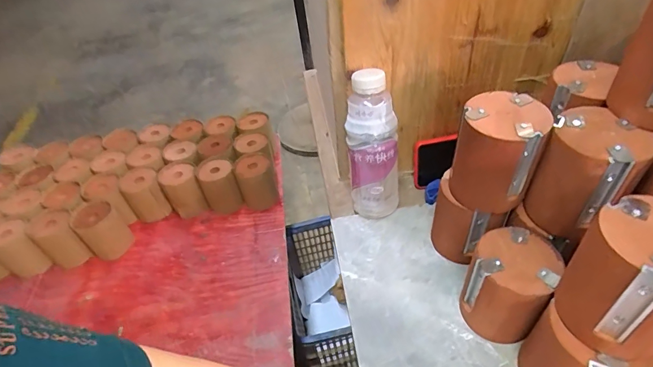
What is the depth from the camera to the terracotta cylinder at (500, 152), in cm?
39.5
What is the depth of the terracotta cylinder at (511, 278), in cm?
40.3
